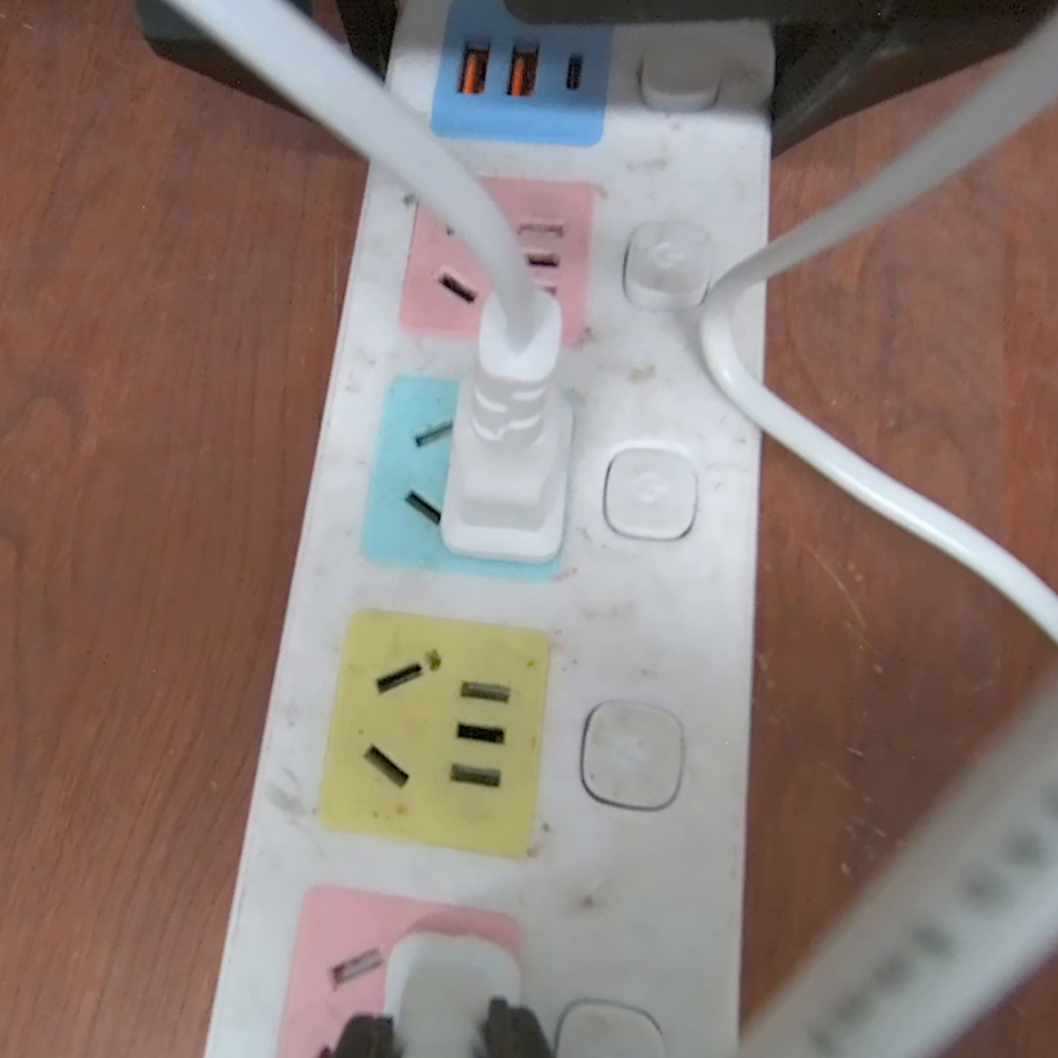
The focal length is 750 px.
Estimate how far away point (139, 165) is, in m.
0.19
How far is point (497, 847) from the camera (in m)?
0.12
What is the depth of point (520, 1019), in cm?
8.9
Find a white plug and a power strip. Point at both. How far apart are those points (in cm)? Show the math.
White plug: at (506, 495), depth ≈ 11.8 cm
Power strip: at (506, 713), depth ≈ 12.1 cm
Difference across the image ≈ 3.2 cm
Depth difference = 12.1 - 11.8 = 0.3 cm
Straight-line distance = √(difference across the image² + depth difference²) = √(3.2² + 0.3²) = 3.2 cm
